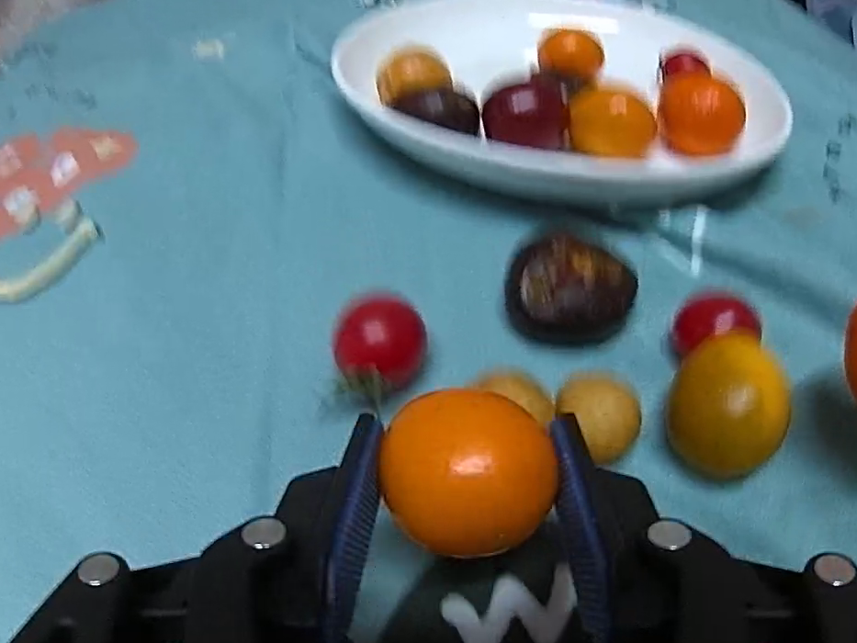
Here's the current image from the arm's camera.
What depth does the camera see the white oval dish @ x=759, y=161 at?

217 millimetres

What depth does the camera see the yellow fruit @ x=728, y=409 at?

138 millimetres

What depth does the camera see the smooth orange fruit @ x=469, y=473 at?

95 millimetres

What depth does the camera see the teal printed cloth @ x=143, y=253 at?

208 millimetres

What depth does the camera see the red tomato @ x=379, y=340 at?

164 millimetres

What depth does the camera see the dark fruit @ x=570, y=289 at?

180 millimetres

